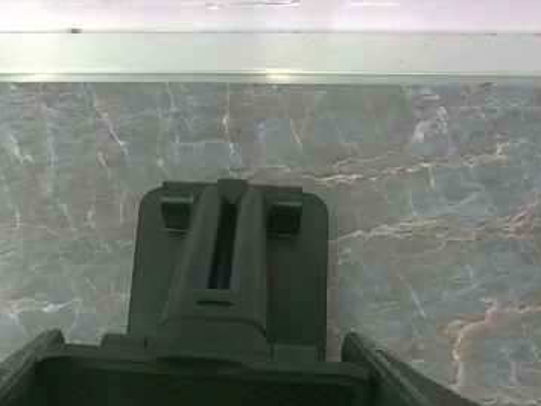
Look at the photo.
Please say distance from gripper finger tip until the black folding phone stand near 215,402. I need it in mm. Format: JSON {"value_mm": 24}
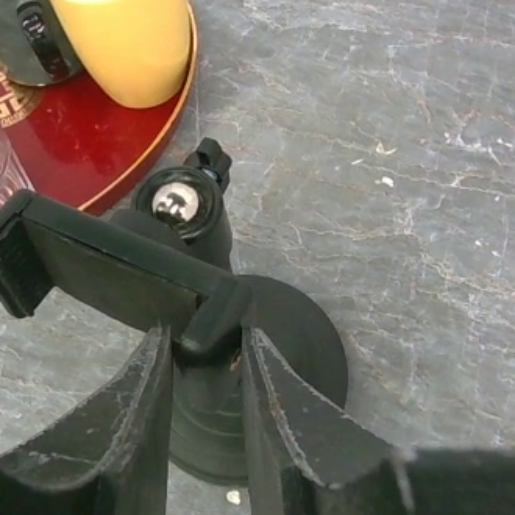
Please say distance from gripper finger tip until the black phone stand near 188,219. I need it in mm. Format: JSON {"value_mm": 40}
